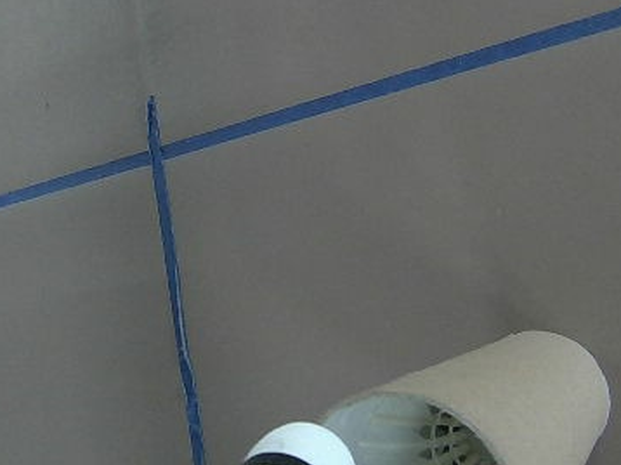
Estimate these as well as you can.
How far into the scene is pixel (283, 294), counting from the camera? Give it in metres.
0.495 m, roughly.
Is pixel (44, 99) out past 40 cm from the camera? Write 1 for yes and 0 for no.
1
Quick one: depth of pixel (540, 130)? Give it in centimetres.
Pixel (540, 130) sits about 43.5 cm away.
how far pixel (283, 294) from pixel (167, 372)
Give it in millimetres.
I get 100 mm.
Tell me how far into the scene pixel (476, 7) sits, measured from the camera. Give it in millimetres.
Somewhere near 452 mm.
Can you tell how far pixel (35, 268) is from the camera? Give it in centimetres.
Pixel (35, 268) sits about 58.3 cm away.
